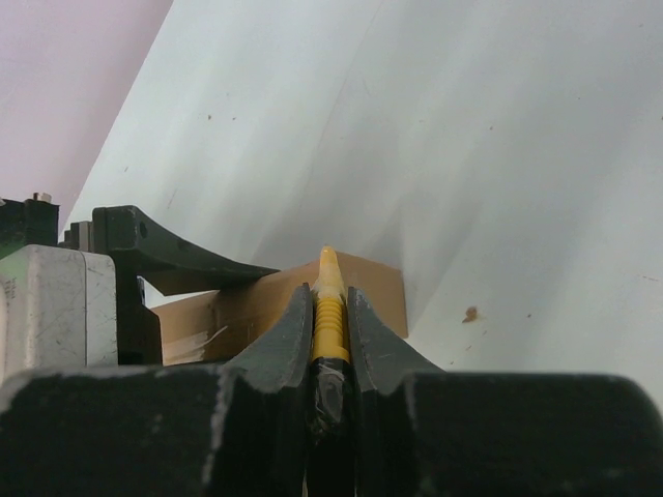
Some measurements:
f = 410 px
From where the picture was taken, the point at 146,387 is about 0.034 m away.
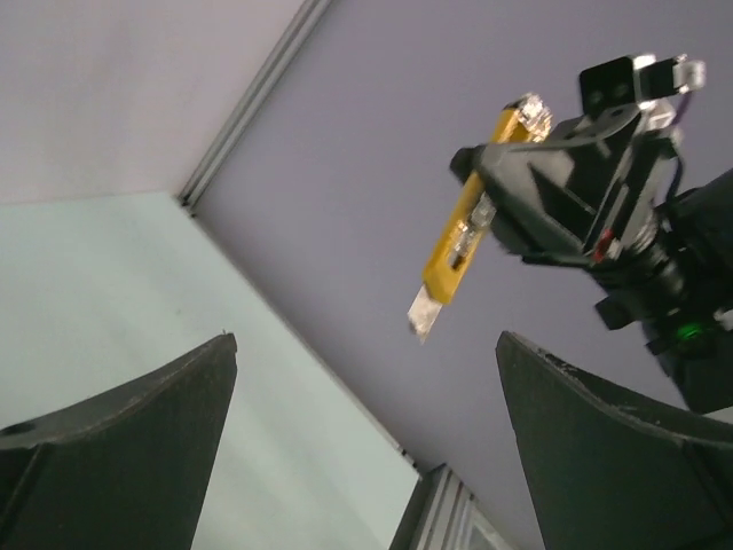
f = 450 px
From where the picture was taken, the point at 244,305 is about 0.777 m away.
